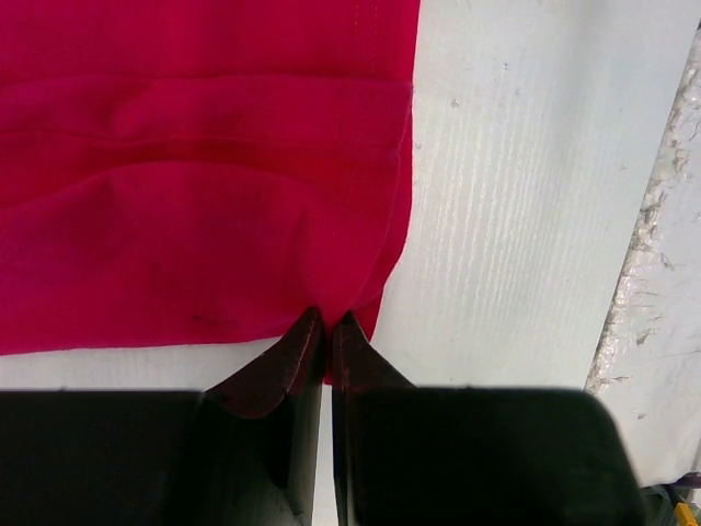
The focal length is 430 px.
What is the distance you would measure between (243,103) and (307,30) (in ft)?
0.100

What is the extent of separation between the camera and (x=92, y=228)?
0.141 m

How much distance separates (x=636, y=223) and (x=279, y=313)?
0.565 feet

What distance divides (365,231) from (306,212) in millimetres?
22

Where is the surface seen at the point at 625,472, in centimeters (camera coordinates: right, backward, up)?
(2.0, -3.1, -1.5)

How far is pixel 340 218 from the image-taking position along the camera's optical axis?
150mm

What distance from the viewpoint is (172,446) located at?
3.7cm

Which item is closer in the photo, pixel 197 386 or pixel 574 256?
pixel 197 386

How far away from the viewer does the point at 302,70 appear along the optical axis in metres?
0.138

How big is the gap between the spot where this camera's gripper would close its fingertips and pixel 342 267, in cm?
1.8

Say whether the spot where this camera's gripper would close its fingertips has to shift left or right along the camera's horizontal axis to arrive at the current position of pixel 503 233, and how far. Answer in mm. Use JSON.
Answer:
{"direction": "right", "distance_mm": 72}

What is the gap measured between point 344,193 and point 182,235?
58 mm

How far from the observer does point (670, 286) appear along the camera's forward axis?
0.219 m

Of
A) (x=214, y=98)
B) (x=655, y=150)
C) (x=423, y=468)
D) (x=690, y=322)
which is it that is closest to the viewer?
(x=423, y=468)

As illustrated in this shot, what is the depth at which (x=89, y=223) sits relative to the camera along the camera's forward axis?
0.140 metres

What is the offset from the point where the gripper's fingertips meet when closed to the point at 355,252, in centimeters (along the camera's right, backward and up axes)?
(0.9, -0.3, 2.3)

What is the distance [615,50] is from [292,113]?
13.5 cm

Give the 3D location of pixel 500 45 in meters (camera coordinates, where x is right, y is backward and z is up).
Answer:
(0.057, -0.157, 0.083)

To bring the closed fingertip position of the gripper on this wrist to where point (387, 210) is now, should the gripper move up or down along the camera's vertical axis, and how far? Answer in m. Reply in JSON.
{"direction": "up", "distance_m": 0.038}

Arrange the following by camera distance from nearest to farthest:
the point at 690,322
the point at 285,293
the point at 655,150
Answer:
the point at 285,293, the point at 655,150, the point at 690,322

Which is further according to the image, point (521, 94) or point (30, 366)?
point (521, 94)

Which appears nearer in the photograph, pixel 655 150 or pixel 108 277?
pixel 108 277

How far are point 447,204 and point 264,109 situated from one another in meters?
0.078

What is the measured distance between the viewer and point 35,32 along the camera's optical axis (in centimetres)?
11.9

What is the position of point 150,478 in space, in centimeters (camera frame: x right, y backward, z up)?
(-1.5, -3.3, -1.6)

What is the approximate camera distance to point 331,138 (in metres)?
0.145

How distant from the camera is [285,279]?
15.5 centimetres
